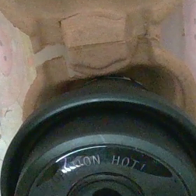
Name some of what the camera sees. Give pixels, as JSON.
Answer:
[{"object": "brown pulp carrier", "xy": [92, 28]}]

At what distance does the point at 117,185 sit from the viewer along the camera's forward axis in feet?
0.32

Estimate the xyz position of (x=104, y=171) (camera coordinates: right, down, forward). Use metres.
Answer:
(0.002, 0.024, 0.098)

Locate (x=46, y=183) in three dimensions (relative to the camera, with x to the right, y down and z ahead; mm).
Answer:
(-18, 29, 101)

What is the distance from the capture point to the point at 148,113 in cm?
11.0

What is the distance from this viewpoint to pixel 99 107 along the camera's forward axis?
0.11 metres

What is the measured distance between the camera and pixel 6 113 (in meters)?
0.18

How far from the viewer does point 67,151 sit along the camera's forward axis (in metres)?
0.10

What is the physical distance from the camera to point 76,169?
9.9cm

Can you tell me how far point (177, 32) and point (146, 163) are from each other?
132 millimetres

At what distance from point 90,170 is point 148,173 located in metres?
0.02

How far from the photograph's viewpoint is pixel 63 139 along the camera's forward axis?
0.332 ft

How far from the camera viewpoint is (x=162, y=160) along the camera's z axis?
9.7cm

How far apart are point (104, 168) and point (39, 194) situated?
0.03m
